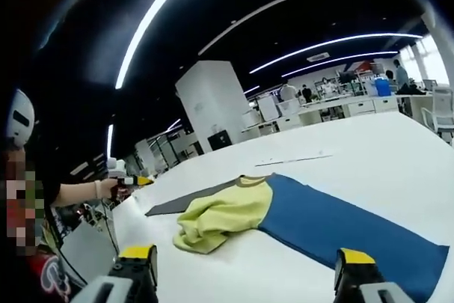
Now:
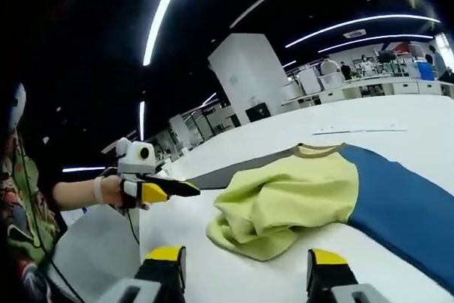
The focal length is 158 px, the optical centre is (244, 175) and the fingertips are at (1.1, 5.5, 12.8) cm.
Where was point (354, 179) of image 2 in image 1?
[267, 201]
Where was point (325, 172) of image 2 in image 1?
[251, 197]
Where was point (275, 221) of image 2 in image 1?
[208, 228]
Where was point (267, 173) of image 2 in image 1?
[211, 200]
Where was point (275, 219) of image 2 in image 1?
[209, 227]
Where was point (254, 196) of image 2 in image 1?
[202, 215]
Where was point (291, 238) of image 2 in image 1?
[222, 239]
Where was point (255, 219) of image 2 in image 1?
[199, 228]
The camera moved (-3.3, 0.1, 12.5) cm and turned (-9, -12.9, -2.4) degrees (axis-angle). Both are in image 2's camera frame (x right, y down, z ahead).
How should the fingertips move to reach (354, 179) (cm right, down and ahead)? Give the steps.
Same point in image 1: (267, 201)
Lens distortion: too large to triangulate
Depth by eye ~ 17.5 cm
Right of the camera ~ 14.9 cm
Down from the camera ~ 0.5 cm
Offset = (right, down, depth) - fingertips = (14.9, 0.5, 17.5) - (1.1, 5.5, 12.8) = (13.8, -5.0, 4.7) cm
Between the fingers? no
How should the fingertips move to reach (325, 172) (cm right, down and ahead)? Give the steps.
Same point in image 1: (251, 197)
Lens distortion: too large to triangulate
Depth by eye ~ 23.5 cm
Right of the camera ~ 13.4 cm
Down from the camera ~ -0.6 cm
Offset = (right, down, depth) - fingertips = (13.4, -0.6, 23.5) - (1.1, 5.5, 12.8) = (12.3, -6.1, 10.7) cm
Between the fingers? no
